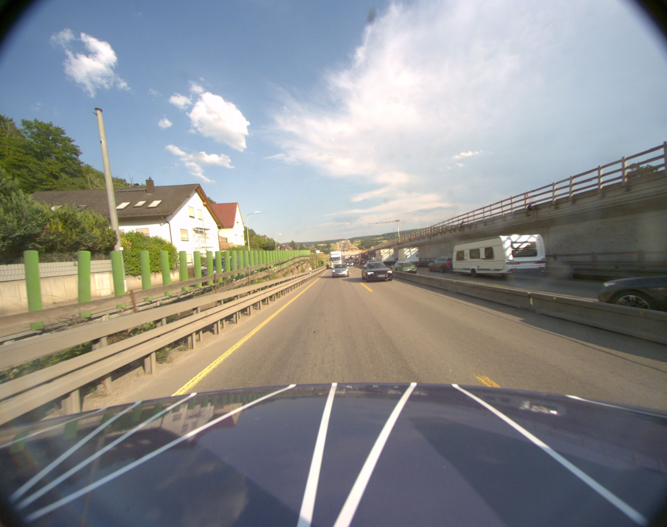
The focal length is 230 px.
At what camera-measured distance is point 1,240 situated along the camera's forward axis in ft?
26.6

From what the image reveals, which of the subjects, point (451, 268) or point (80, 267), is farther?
point (451, 268)

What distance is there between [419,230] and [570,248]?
86.5 feet

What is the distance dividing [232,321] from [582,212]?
20.1m

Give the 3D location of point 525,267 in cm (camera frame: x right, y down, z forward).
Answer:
(1016, 9, 1248)

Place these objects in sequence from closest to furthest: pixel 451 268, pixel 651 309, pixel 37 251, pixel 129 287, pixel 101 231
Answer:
1. pixel 651 309
2. pixel 37 251
3. pixel 101 231
4. pixel 129 287
5. pixel 451 268

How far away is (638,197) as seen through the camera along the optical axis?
1160cm

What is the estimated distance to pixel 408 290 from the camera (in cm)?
1250

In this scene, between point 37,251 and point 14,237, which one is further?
point 37,251

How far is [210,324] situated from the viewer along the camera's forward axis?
497 cm

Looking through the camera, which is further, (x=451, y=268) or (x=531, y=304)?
(x=451, y=268)

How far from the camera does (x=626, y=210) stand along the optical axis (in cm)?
1242

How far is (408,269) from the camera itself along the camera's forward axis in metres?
21.0

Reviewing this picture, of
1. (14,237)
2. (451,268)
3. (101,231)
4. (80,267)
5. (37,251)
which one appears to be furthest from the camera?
(451,268)

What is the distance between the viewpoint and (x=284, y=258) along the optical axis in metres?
19.0

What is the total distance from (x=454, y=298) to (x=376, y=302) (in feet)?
10.4

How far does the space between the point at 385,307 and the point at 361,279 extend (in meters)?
12.7

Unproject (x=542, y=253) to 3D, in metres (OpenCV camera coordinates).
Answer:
(11.20, -0.67, 12.64)

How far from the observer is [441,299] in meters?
9.43

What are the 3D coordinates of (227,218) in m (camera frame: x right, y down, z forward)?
(-20.76, -9.14, 45.13)

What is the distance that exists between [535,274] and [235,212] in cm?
4636

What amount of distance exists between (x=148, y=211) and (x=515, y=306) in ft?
93.3

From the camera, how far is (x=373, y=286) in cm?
1512
